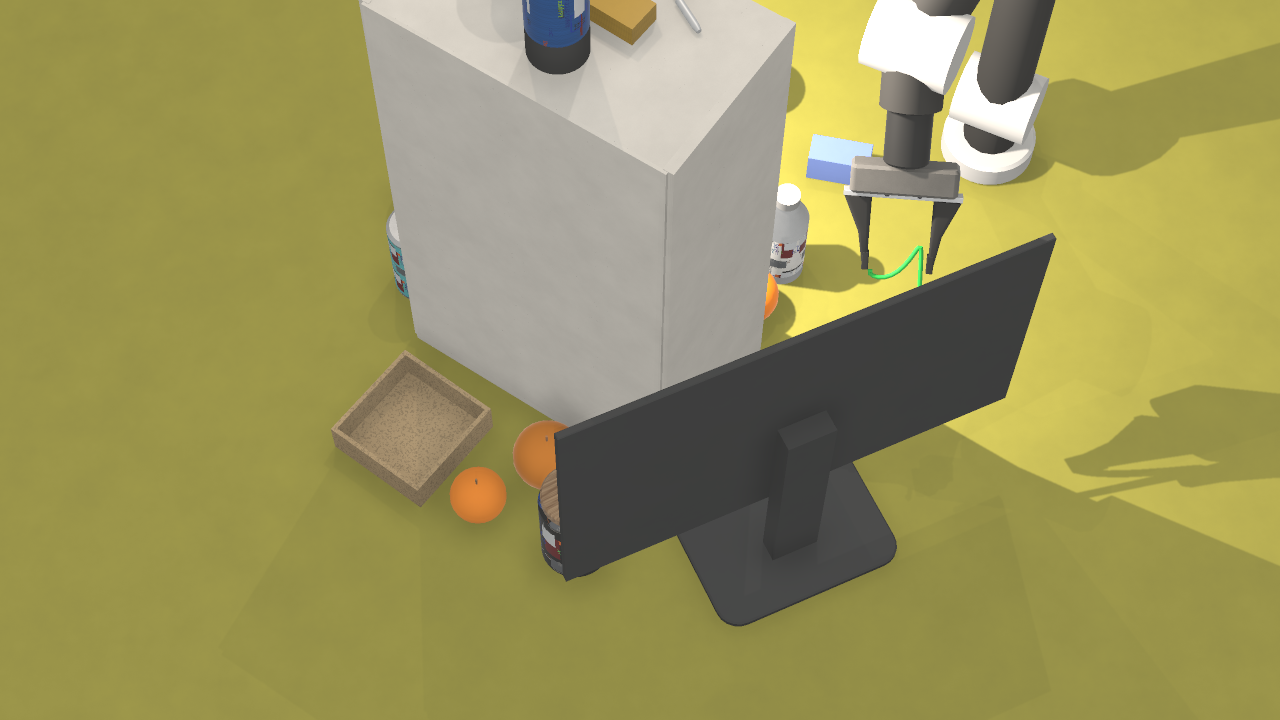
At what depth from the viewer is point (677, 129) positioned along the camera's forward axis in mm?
1941

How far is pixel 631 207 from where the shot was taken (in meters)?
2.000

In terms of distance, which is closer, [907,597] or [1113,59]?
[907,597]

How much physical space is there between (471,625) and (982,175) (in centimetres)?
83.8

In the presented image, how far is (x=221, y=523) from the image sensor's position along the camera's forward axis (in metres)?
2.432

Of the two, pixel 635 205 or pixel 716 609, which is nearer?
pixel 635 205

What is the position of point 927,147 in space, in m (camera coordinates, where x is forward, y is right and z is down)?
(2.249, 0.299, -0.221)

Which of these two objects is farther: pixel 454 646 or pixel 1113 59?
pixel 1113 59

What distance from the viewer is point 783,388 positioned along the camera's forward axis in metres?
2.106

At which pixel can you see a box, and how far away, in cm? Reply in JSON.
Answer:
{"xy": [834, 158], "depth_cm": 262.7}

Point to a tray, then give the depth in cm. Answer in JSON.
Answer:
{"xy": [412, 428], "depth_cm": 248.9}

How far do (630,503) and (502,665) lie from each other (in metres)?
0.294

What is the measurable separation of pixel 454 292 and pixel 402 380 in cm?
18.0

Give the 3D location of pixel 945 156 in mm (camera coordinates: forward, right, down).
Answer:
(2669, 377, -251)

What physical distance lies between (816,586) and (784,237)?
16.05 inches

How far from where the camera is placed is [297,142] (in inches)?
105.77

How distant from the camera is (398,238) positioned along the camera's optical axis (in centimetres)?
247.4

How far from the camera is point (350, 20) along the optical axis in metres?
2.780

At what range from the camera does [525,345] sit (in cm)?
238.3
